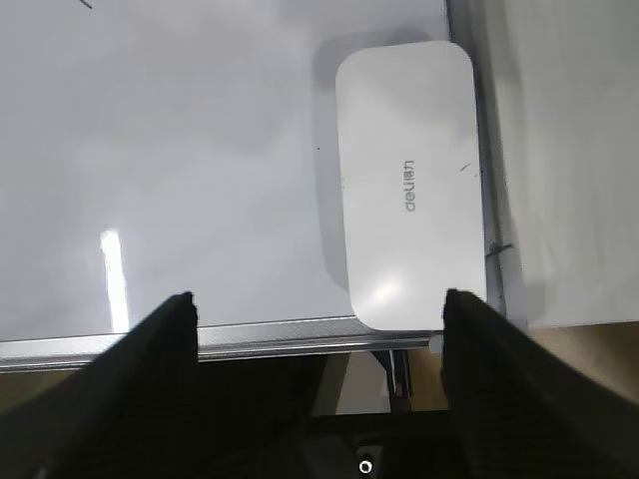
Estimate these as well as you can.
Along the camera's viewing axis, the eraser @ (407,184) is 22.9 cm out.
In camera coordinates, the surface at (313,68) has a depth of 26.7 cm.
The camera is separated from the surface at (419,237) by 22.8 cm.
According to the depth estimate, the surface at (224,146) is 27.7 cm from the camera.
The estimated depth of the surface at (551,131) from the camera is 25.1 cm.
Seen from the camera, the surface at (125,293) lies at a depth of 29.1 cm.
